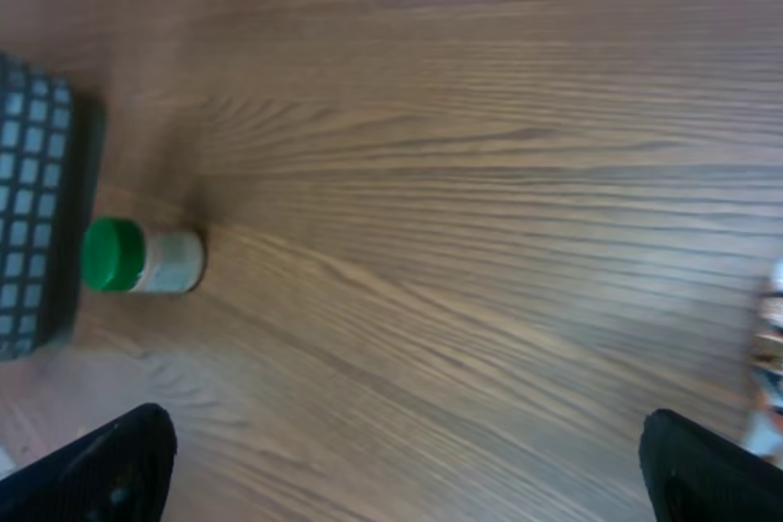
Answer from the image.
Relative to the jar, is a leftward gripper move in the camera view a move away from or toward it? toward
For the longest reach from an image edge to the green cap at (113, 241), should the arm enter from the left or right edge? right
